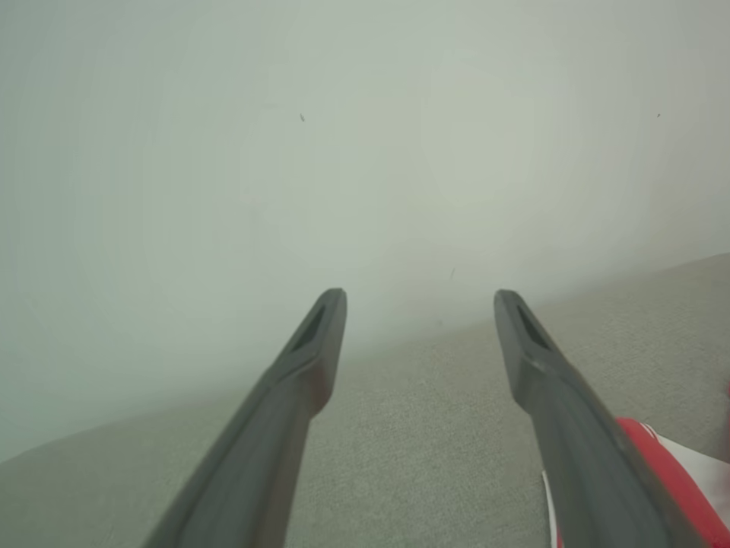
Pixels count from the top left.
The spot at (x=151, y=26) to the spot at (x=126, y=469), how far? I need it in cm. about 42 cm
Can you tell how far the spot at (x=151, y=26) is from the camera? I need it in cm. about 39 cm
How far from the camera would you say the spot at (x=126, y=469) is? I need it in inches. about 12 in
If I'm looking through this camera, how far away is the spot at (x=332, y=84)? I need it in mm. about 443 mm
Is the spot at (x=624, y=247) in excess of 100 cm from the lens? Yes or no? no
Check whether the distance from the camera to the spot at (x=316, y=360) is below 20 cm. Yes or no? yes
